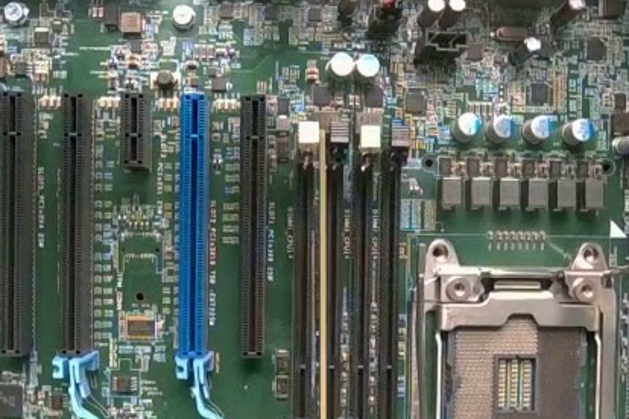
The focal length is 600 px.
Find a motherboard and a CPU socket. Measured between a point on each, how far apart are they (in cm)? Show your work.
Motherboard: pixel (269, 208), depth ≈ 21.7 cm
CPU socket: pixel (526, 336), depth ≈ 21.8 cm
Gap in the image plane ≈ 10.5 cm
Depth gap = 21.8 − 21.7 = 0.1 cm
Distance = √(gap in the image plane² + depth gap²) = √(10.5² + 0.1²) = 10.5 cm
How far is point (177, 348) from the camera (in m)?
0.214
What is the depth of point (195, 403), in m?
0.216
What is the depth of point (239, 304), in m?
0.216
